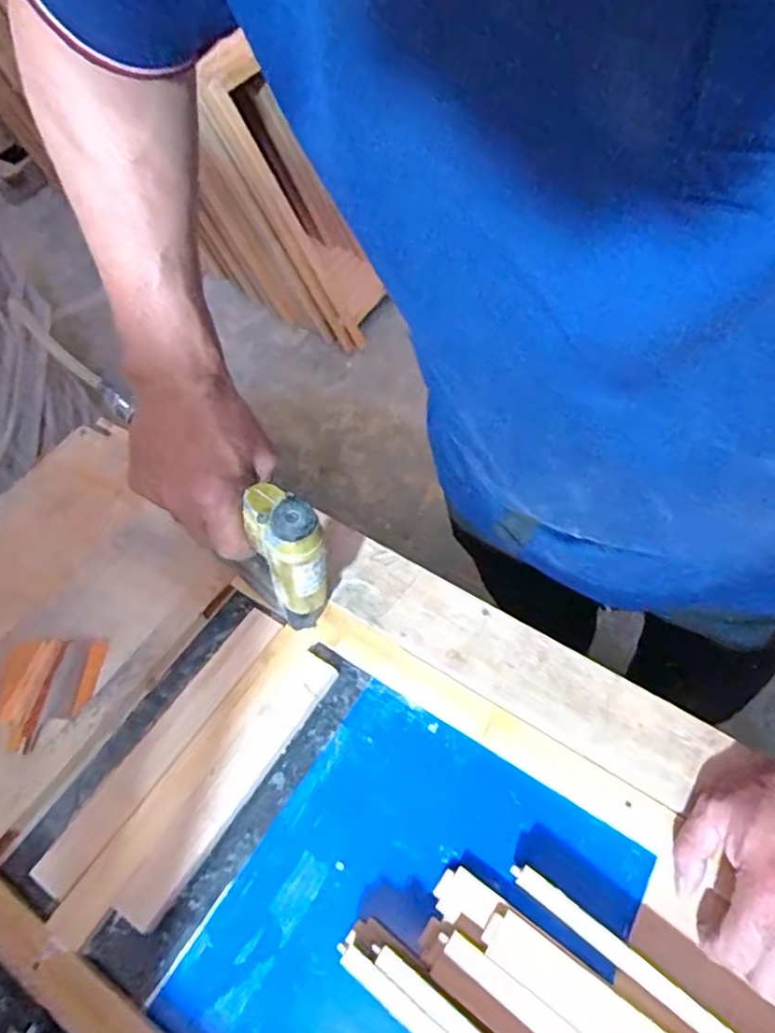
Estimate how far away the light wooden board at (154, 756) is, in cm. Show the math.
Edge pixels: (265, 615), (43, 891)
Real size ≈ 26.2 cm
Apparent size = sqrt((265 - 43)^2 + (891 - 615)^2) = 354 px
Focal length ≈ 620 px
Distance = focal length * real size / apparent size = 620 * 26.2 / 354 = 45.9 cm
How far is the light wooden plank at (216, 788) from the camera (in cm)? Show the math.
Edge pixels: (319, 657), (125, 922)
Real size ≈ 23.5 cm
Apparent size = sqrt((319 - 125)^2 + (922 - 657)^2) = 328 px
Distance = focal length * real size / apparent size = 620 * 23.5 / 328 = 44.4 cm
